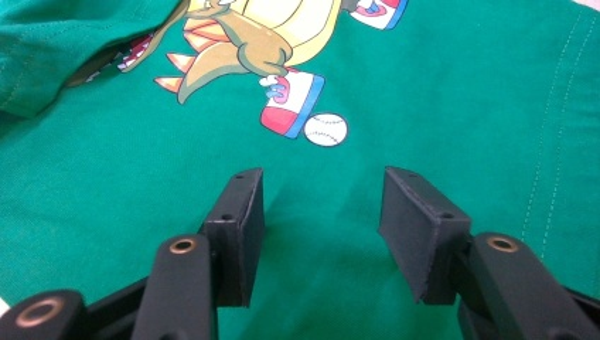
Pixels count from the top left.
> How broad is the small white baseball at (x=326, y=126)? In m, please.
Around 0.018 m, I'd say.
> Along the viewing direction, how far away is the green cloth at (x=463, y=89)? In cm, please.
Close to 14.9 cm.
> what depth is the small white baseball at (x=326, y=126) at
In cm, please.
I'd estimate 13.5 cm.
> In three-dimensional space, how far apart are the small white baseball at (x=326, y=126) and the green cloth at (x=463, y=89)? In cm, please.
They're about 7.3 cm apart.
